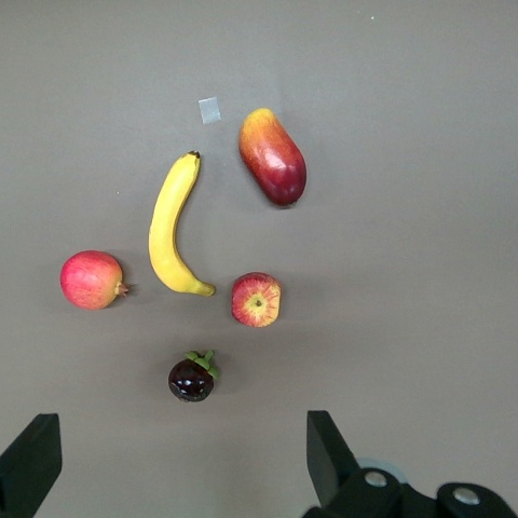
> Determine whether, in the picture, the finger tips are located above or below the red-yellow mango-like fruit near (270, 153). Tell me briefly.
In the picture, the finger tips are below the red-yellow mango-like fruit near (270, 153).
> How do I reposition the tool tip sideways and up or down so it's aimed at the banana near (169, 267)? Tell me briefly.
I'd say 1.8 inches to the left and 1.0 inches up.
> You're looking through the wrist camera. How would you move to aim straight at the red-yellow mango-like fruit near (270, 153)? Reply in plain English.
3.0 inches to the right and 6.4 inches up to line up with the red-yellow mango-like fruit near (270, 153).
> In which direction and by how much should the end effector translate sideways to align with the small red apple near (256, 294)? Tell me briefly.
2.5 inches to the right, approximately.
